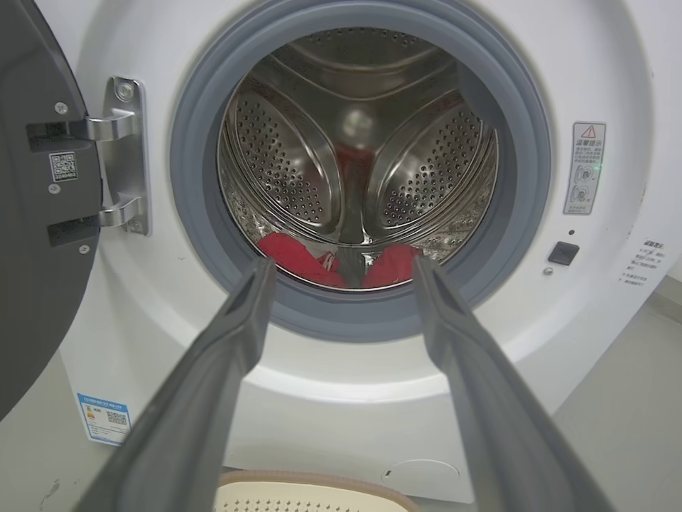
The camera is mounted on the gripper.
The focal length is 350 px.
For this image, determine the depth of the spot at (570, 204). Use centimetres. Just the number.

30.8

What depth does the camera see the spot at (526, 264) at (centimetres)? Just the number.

34.4

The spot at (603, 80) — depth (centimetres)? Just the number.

25.2

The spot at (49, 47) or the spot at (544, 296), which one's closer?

spot at (49, 47)

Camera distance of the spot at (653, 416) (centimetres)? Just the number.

83.6

